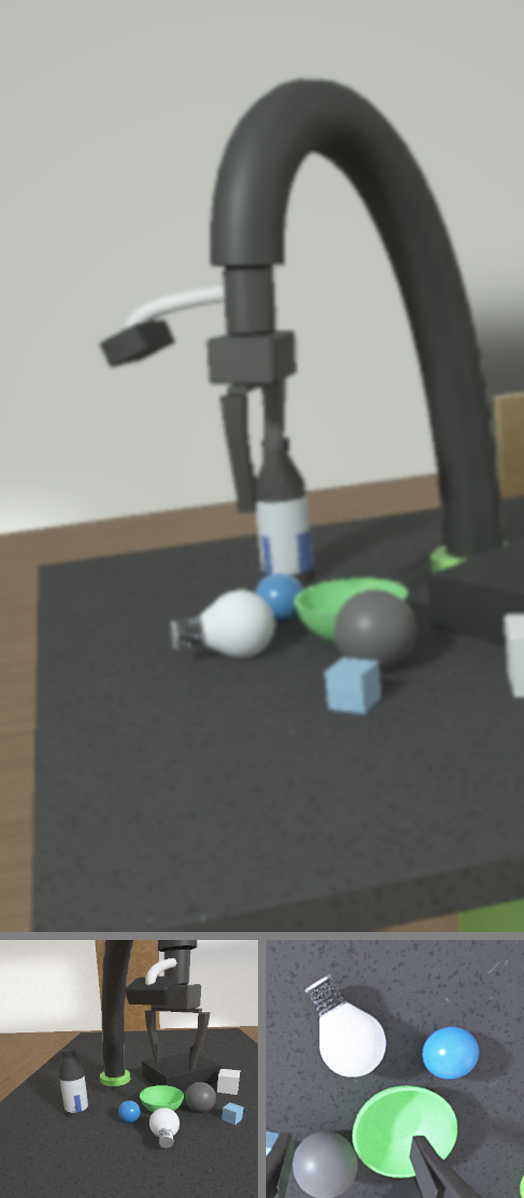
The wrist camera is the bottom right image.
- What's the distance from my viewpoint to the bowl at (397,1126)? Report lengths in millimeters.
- 304 millimeters.
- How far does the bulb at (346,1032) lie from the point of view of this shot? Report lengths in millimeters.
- 213 millimeters.
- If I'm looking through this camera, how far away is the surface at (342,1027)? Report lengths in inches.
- 8.4 inches.
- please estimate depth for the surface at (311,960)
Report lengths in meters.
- 0.239 meters.
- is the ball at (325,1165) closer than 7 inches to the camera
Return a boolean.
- False
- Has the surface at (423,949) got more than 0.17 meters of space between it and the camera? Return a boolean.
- True
